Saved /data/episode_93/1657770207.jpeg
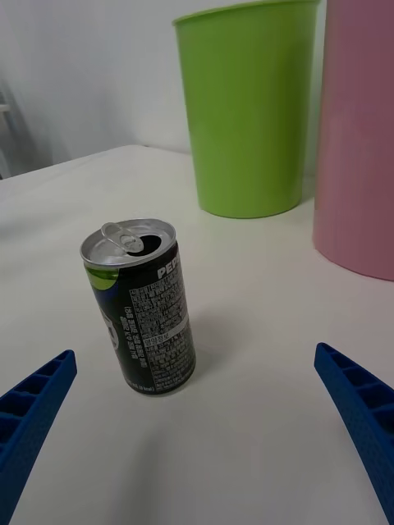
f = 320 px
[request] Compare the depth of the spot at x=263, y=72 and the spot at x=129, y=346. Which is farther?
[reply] The spot at x=263, y=72.
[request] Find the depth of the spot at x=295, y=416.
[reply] 18.7 centimeters.
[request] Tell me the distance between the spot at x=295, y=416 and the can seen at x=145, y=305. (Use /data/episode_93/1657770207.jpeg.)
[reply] 11.0 centimeters.
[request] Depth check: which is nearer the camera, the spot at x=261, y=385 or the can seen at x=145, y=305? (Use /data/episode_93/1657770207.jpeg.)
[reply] The can seen at x=145, y=305.
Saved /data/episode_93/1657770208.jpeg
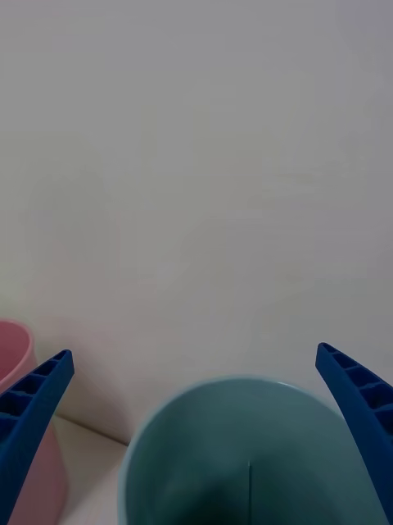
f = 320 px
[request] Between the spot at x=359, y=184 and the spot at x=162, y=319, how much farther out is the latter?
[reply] 11.3 centimeters.
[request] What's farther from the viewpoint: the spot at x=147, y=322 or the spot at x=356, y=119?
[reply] The spot at x=147, y=322.
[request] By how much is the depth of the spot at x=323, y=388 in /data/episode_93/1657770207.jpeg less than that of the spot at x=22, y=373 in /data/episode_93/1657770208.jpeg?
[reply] 10.8 centimeters.
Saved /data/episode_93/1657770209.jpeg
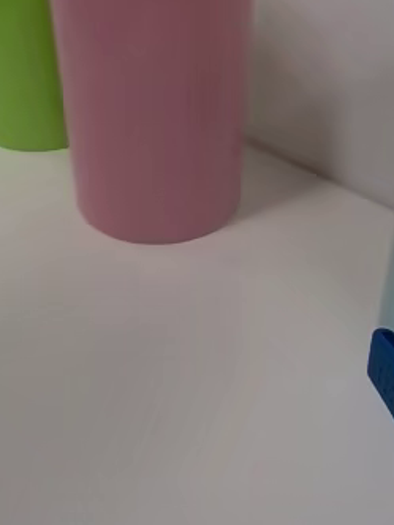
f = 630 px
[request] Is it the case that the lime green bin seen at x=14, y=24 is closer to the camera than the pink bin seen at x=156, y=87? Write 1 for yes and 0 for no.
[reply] 0
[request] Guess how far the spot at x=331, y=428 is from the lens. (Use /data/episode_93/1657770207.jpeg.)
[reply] 18.0 centimeters.
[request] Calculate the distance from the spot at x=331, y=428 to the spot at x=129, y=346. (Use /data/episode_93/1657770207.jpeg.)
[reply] 12.3 centimeters.
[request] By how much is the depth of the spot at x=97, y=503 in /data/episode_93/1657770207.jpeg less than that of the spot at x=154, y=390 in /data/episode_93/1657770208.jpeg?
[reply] 24.8 centimeters.
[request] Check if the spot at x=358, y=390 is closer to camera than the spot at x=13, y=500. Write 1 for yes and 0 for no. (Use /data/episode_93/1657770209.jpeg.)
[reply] 0
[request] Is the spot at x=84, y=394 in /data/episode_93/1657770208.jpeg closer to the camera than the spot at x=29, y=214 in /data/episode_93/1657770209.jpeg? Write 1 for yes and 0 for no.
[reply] 1
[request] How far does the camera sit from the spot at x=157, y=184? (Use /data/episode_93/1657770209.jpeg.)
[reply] 48.2 centimeters.
